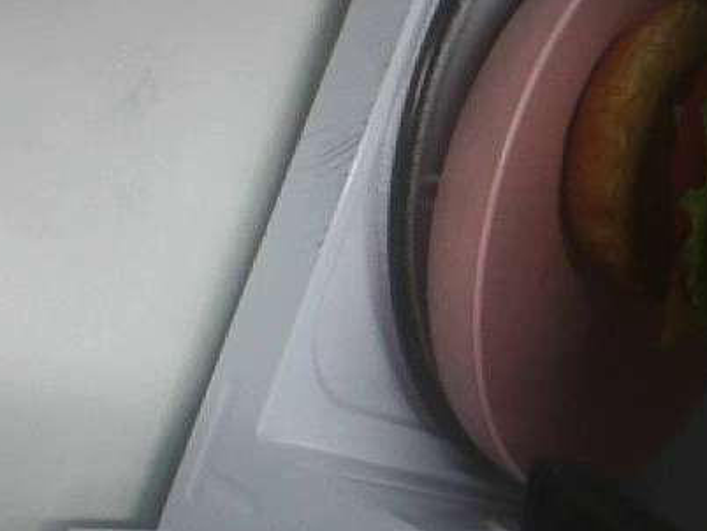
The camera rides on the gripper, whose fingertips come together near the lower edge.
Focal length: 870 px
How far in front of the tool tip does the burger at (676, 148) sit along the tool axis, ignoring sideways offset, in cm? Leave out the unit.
21
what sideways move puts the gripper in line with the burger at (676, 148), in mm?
165 right
